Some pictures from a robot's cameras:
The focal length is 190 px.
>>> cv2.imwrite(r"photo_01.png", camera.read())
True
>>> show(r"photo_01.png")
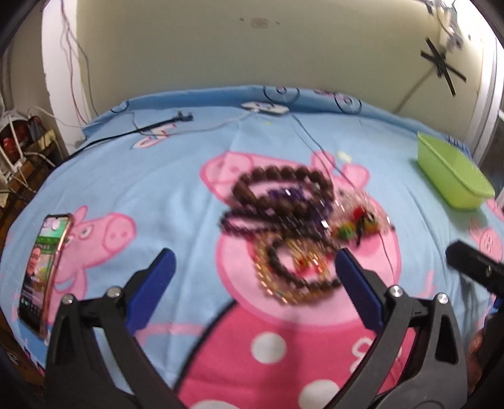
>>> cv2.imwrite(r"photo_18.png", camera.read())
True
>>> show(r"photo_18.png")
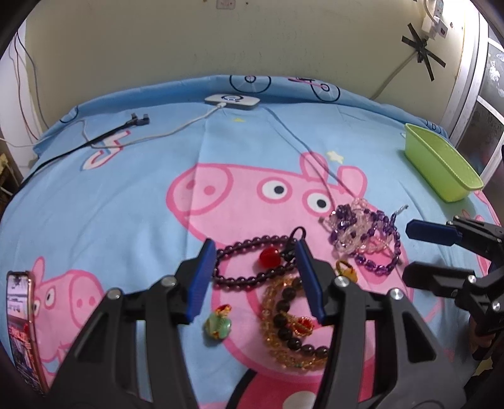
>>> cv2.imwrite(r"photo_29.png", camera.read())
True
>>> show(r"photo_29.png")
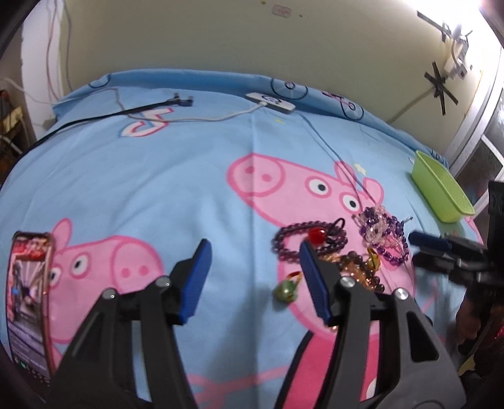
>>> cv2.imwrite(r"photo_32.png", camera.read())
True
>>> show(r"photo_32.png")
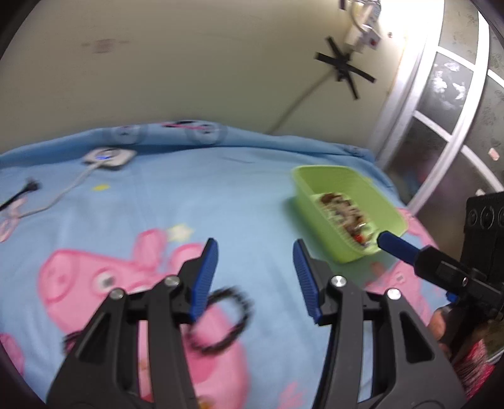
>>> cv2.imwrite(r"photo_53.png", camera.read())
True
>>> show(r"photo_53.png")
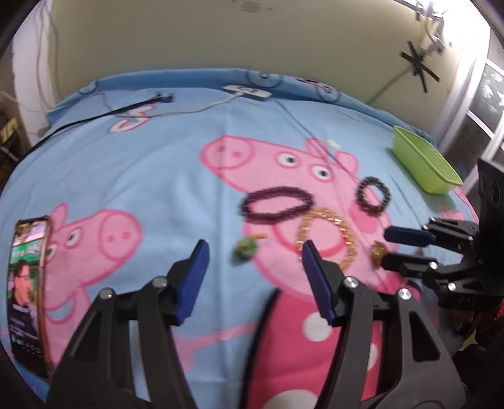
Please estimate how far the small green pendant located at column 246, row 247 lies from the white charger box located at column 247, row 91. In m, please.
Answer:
roughly 0.336 m
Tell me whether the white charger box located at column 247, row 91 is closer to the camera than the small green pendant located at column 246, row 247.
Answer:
no
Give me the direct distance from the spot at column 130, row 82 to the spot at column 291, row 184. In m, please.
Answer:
roughly 0.431 m
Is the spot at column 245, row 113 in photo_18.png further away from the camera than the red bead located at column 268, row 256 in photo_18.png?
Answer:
yes
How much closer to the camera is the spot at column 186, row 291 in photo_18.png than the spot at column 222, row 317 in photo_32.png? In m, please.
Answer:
0.083 m
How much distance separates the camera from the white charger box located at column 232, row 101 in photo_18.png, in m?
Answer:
roughly 0.314 m
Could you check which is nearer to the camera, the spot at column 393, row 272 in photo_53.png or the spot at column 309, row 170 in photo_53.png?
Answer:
the spot at column 393, row 272 in photo_53.png
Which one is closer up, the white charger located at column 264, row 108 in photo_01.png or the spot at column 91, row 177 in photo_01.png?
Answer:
the spot at column 91, row 177 in photo_01.png
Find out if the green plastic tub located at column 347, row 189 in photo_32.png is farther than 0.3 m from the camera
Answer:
yes
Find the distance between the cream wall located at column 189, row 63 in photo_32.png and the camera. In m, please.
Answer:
roughly 0.263 m
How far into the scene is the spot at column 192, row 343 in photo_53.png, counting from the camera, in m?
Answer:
roughly 0.095 m
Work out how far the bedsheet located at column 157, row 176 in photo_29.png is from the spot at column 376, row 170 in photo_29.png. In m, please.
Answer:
roughly 0.324 m
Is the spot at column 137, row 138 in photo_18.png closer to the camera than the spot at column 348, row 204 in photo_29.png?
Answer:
no
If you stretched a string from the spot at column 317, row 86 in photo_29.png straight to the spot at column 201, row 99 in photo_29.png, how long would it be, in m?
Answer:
roughly 0.258 m
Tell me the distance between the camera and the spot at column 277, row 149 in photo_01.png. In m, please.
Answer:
roughly 0.269 m
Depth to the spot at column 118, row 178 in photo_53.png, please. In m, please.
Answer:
roughly 0.168 m
